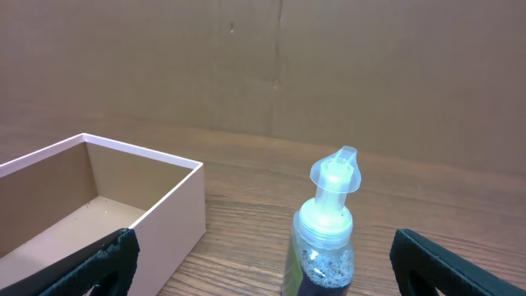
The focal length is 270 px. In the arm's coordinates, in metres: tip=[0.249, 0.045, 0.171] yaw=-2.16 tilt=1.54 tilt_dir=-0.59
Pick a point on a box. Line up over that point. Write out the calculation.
Box: at (179, 220)
Going straight down, the gripper lands: below the image
Error right in the image ~ -0.077 m
Error up in the image ~ 0.144 m
Image right, in the arm's axes = (cos(yaw), sin(yaw)) = (cos(-2.16), sin(-2.16)) = (-0.556, -0.831)
Image up, in the arm's axes = (-sin(yaw), cos(yaw)) = (0.831, -0.556)
Move = error right * image right + error up * image up = -0.077 * (-0.556, -0.831) + 0.144 * (0.831, -0.556) = (0.162, -0.016) m
Goal = tip + move = (0.249, 0.045) + (0.162, -0.016) = (0.411, 0.029) m
Distance to move = sqrt(0.162**2 + (-0.016)**2) = 0.163 m
Already lined up (within 0.02 m)? 0.163 >= 0.02, so no
